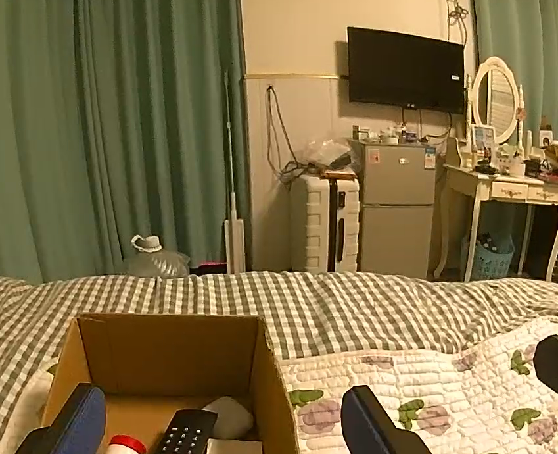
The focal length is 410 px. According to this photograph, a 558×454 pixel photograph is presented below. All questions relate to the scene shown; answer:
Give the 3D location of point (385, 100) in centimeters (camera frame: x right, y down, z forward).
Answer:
(62.4, -73.6, 220.6)

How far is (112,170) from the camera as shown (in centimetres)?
225.1

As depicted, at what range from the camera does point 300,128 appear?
227.1 centimetres

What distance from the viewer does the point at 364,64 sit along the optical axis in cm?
213.6

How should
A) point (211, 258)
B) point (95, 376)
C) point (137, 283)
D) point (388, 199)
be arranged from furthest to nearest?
point (211, 258) > point (388, 199) > point (137, 283) > point (95, 376)

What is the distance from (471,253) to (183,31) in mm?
2025

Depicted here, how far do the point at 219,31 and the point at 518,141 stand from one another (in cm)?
194.6

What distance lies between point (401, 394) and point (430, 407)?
0.04 m

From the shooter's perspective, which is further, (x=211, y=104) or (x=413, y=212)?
(x=211, y=104)

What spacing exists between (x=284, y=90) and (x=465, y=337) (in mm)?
1924

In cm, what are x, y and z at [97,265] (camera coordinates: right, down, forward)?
(-108.7, 21.4, 225.3)

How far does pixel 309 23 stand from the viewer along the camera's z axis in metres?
2.13

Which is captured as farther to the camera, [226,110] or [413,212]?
[226,110]

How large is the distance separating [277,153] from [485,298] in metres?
1.77

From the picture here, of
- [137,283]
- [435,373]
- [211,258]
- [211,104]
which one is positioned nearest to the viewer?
[435,373]

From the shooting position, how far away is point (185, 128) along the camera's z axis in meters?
2.24

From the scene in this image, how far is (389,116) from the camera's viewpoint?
7.450 feet

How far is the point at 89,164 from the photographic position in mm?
2168

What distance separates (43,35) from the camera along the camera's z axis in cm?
154.2

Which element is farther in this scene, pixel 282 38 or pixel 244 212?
pixel 244 212

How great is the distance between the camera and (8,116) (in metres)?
1.28

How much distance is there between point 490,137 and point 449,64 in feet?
1.63

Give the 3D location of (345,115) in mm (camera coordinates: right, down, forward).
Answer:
(392, -646, 2262)
